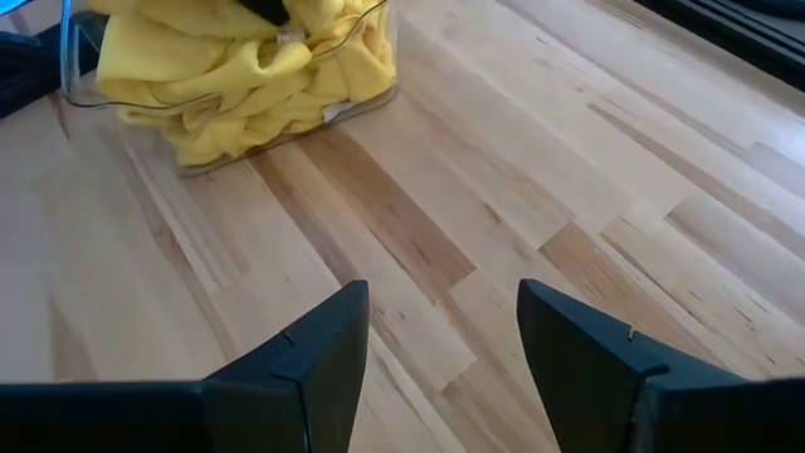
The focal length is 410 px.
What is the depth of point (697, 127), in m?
0.346
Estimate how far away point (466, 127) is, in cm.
37.0
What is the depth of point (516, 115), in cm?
37.1
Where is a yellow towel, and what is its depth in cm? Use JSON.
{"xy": [242, 88], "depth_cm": 30.3}
